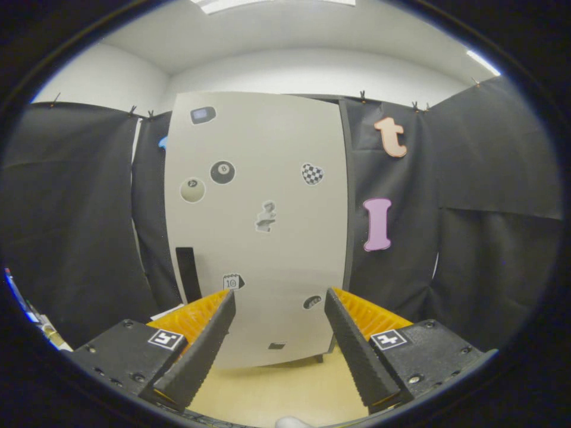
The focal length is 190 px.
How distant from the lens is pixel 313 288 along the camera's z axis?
397 mm

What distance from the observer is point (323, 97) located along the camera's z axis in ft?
1.242

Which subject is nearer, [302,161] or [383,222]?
[302,161]

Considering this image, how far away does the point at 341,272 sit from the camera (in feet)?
1.361

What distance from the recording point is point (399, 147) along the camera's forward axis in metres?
0.860

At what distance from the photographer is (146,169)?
91.9 centimetres

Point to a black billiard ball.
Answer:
(222, 172)

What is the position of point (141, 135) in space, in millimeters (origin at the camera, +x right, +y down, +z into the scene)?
(-961, -618, 910)

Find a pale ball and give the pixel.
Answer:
[193, 190]

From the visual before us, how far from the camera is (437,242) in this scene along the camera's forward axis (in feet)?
2.772

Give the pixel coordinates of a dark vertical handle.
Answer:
[187, 273]

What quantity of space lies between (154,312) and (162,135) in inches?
52.84

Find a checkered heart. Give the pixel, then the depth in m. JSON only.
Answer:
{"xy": [312, 174], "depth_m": 0.375}

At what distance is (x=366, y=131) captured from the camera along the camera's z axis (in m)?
0.881

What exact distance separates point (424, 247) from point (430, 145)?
26.84 inches

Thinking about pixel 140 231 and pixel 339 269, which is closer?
pixel 339 269

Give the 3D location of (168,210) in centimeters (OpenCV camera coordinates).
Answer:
(-20.3, -0.7, 28.8)

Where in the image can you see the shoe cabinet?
(256, 226)

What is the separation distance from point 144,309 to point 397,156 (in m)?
1.830

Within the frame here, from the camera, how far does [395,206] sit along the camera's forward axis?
35.32 inches

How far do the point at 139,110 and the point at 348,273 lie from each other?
63.00 inches
